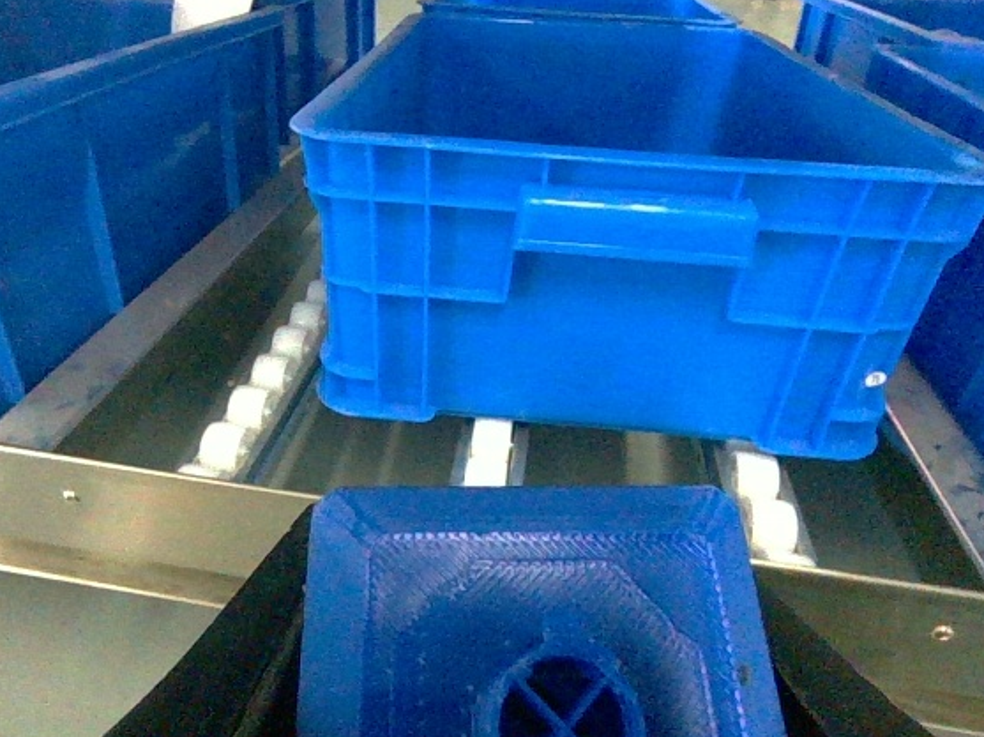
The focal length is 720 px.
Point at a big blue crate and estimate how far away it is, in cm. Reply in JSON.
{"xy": [608, 225], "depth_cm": 31.0}
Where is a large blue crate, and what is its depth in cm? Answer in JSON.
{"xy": [845, 22], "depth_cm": 83.1}
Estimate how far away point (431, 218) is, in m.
0.332
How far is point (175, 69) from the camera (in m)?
0.507
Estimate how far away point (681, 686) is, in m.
0.063
